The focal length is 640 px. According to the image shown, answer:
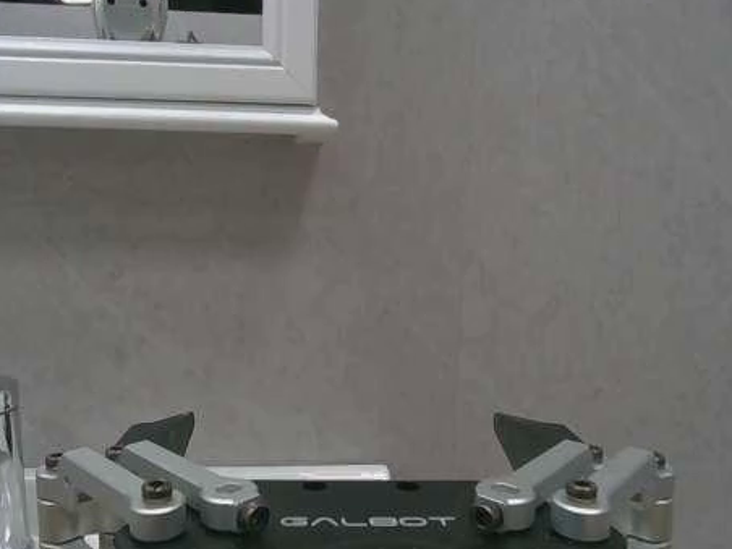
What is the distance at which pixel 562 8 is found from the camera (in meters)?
0.670

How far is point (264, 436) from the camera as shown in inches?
27.01

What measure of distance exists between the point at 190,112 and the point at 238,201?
0.137 meters

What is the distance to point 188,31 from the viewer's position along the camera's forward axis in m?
0.556

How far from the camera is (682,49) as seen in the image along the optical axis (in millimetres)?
697

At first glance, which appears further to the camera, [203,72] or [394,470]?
[394,470]

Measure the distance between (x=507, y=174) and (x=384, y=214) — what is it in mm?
139

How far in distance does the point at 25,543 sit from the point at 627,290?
68.7 cm

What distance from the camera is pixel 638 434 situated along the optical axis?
75.8 cm

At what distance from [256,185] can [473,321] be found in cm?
27.8

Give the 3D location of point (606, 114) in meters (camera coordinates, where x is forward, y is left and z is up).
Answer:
(0.694, -0.254, 0.171)

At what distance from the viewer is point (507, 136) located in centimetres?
68.0

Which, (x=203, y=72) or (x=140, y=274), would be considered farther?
(x=140, y=274)

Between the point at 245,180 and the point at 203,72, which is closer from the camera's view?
the point at 203,72

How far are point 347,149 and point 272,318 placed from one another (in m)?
0.193

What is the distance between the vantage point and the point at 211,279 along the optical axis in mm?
651

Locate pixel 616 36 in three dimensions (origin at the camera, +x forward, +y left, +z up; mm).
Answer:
(683, -261, 250)

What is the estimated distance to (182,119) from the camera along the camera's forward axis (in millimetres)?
523

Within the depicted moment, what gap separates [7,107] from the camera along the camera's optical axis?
49.5 cm

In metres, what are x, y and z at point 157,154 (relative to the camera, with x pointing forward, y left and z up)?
(0.624, 0.211, 0.121)

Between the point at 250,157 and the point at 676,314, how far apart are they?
19.98 inches
